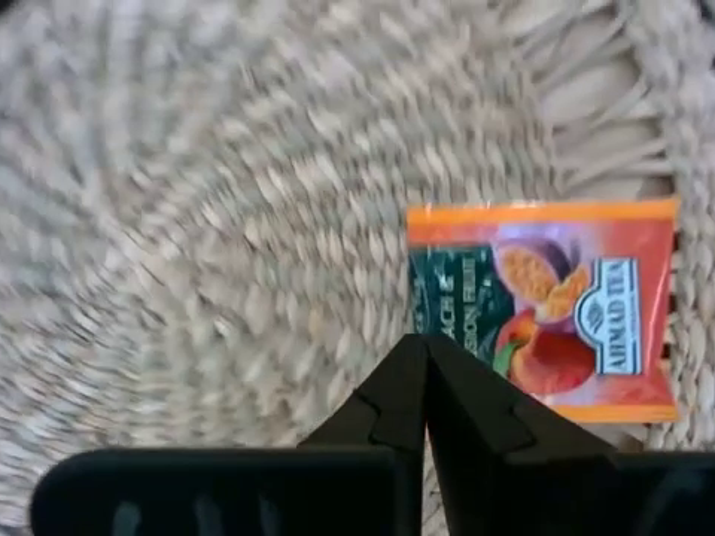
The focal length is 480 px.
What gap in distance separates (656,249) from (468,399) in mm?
93

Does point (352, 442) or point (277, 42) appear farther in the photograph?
point (277, 42)

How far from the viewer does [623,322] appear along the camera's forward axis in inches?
5.09

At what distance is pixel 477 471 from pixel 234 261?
0.101 meters

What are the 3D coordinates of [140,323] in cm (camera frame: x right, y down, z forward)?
(-6.6, 1.7, 15.0)

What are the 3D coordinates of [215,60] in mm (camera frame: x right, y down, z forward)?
(-42, -61, 145)

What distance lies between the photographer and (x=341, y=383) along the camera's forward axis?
0.145 m

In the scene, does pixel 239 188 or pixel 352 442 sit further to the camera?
pixel 239 188

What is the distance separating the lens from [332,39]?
0.464ft

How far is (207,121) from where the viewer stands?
14.6 cm

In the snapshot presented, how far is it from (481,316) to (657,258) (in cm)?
5.3

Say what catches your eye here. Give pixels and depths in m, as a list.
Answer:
- sachet (559, 314): 0.130 m

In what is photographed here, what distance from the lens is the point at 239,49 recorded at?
0.473ft

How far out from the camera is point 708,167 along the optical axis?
0.134m

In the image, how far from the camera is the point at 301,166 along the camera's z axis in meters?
0.144

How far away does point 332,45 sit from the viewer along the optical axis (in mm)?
142

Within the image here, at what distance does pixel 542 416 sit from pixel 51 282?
14.9 centimetres
